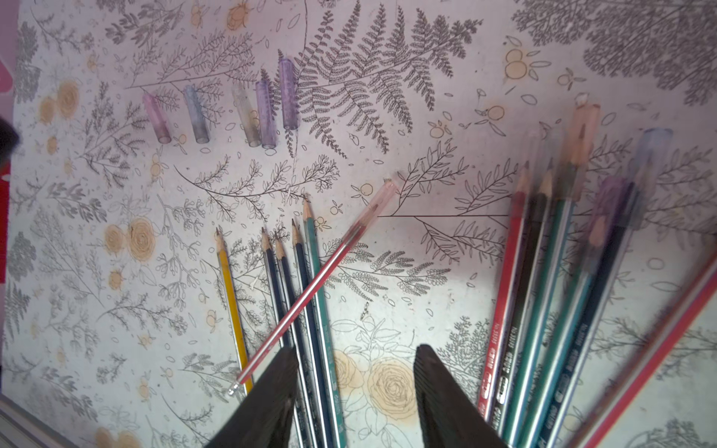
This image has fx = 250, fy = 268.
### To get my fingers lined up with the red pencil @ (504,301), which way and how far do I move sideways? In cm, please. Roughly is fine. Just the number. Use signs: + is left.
-9

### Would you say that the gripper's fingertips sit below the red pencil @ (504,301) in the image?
yes

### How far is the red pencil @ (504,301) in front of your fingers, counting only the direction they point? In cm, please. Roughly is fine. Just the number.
5

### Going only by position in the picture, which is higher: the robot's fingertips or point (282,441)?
the robot's fingertips

